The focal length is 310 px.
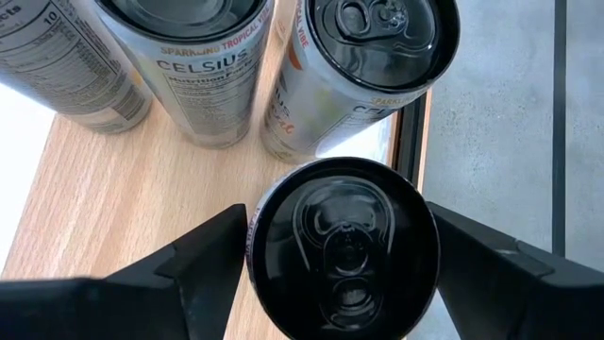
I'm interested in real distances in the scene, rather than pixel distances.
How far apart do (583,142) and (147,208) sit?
1742 millimetres

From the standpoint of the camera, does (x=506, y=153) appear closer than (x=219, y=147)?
No

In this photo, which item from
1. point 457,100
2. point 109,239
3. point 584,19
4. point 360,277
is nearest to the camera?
point 360,277

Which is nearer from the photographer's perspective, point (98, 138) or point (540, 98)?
point (98, 138)

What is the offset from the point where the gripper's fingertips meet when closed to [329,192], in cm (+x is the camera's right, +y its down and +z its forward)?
(-0.2, -1.2, -2.1)

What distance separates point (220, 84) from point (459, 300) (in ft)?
0.344

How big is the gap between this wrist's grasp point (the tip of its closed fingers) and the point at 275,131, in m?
0.092

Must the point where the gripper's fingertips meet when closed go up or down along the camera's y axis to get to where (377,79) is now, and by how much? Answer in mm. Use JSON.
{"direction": "up", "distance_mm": 47}

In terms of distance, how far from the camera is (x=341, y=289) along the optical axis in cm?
8.3

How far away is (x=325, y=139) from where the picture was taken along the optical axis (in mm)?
158

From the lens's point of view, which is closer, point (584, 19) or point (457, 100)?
point (457, 100)

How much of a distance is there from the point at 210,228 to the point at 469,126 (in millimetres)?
1333

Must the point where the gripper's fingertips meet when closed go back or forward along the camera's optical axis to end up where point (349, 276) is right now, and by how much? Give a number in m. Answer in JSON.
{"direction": "back", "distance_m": 0.025}

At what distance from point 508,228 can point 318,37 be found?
1391 mm

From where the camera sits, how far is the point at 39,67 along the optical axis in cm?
12.3

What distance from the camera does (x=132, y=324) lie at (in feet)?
0.152

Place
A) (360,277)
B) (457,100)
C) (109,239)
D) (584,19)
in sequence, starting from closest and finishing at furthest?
(360,277), (109,239), (457,100), (584,19)

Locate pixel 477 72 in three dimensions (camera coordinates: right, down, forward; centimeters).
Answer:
(73.5, -40.0, 124.6)

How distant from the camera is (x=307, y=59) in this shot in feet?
0.331

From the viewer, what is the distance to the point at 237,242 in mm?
93

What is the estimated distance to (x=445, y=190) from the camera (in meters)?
1.147

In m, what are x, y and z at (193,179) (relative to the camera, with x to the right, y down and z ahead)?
(-0.078, 0.008, 0.228)

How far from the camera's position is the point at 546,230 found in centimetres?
122.0

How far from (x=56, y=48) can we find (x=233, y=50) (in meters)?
0.080

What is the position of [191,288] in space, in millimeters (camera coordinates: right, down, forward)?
(-23, 25, 65)

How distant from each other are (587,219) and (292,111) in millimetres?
1665

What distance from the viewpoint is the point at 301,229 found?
8.5 cm
